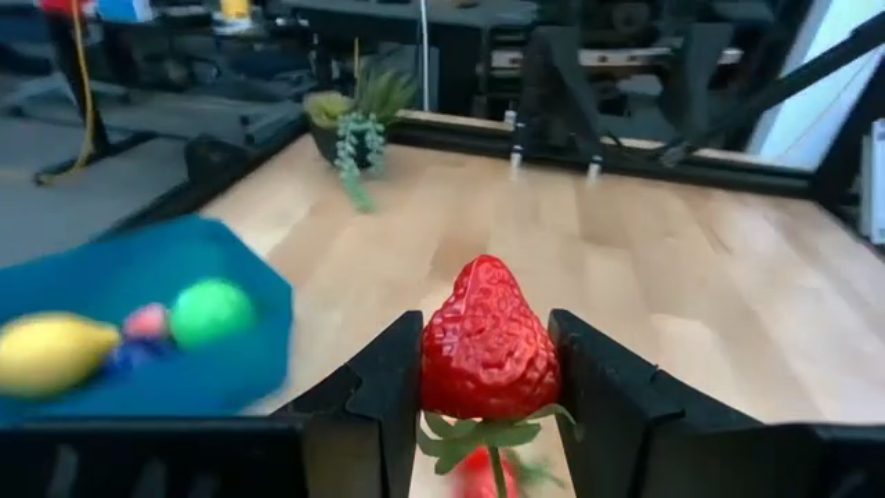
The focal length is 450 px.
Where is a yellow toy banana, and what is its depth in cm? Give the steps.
Location: (57, 345)
Edges: (60, 313), (60, 392)
Apparent size = 392 − 313 = 79 px
Real size ≈ 4.3 cm
Depth = focal length × real size / apparent size = 450 × 4.3 / 79 = 24.5 cm
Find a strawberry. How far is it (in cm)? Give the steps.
Location: (490, 364)
Edges: (422, 337), (549, 337)
Apparent size = 549 − 422 = 127 px
Real size ≈ 2.6 cm
Depth = focal length × real size / apparent size = 450 × 2.6 / 127 = 9.2 cm
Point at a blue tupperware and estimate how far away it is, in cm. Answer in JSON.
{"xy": [103, 278], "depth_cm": 27.7}
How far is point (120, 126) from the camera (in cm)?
279.2
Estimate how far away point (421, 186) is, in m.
0.528
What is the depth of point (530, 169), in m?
0.601
